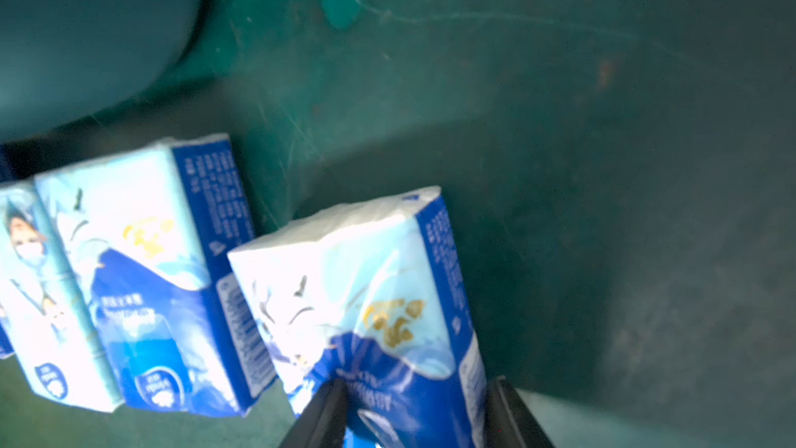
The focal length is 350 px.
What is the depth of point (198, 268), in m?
0.090
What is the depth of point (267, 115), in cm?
10.0
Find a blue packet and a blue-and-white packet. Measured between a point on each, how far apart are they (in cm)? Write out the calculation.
Blue packet: at (149, 214), depth ≈ 8.8 cm
Blue-and-white packet: at (1, 218), depth ≈ 10.7 cm
Offset in the image plane ≈ 5.9 cm
Depth offset = 10.7 - 8.8 = 1.9 cm
Distance = sqrt(offset in the image plane^2 + depth offset^2) = sqrt(5.9^2 + 1.9^2) = 6.2 cm
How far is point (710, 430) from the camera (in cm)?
8.7
